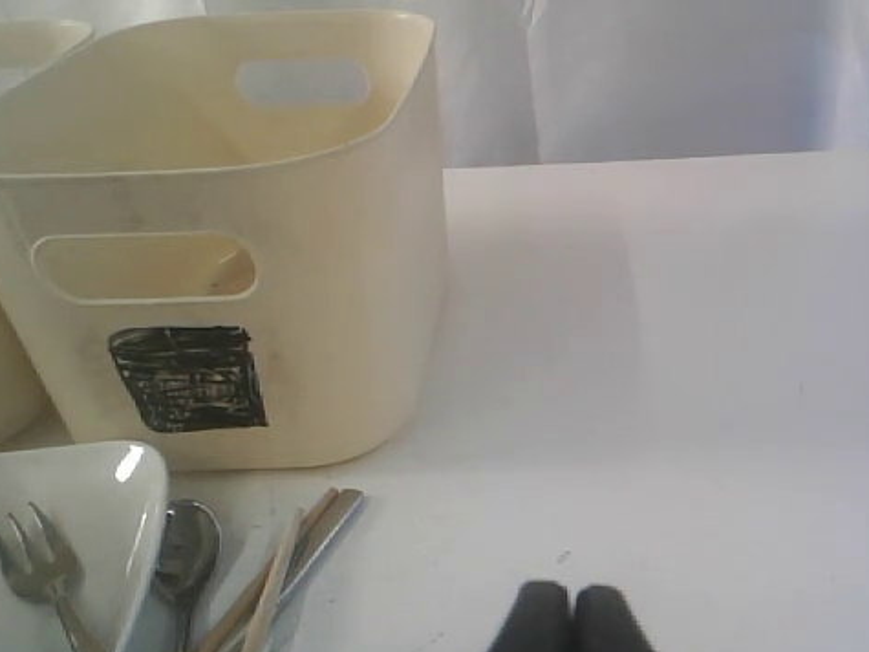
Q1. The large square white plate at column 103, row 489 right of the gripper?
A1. No.

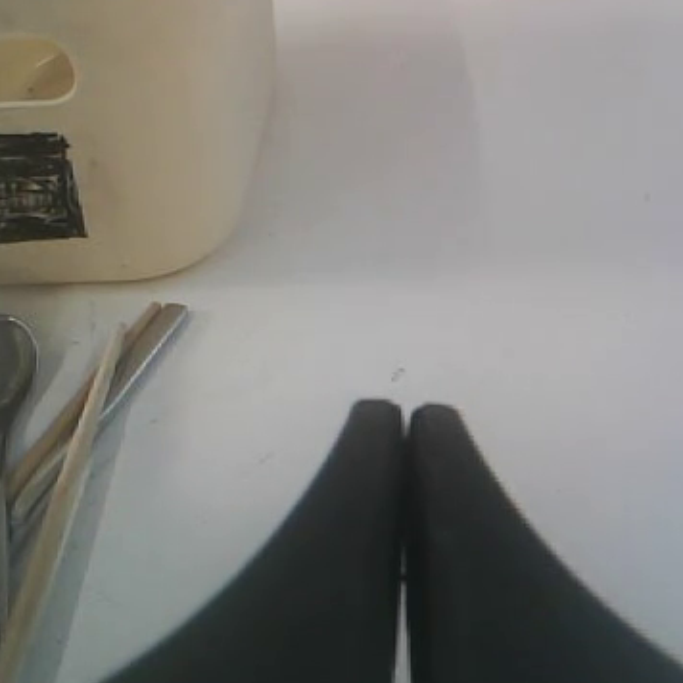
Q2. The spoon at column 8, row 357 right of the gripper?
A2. No.

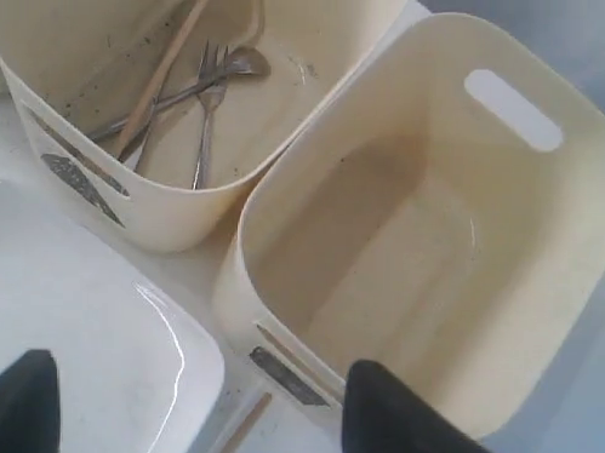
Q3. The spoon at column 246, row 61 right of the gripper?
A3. Yes.

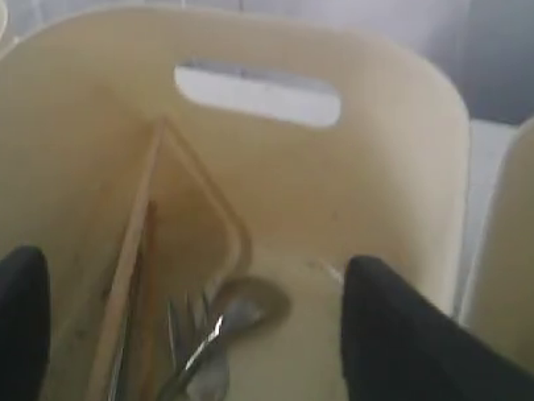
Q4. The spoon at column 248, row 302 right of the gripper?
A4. Yes.

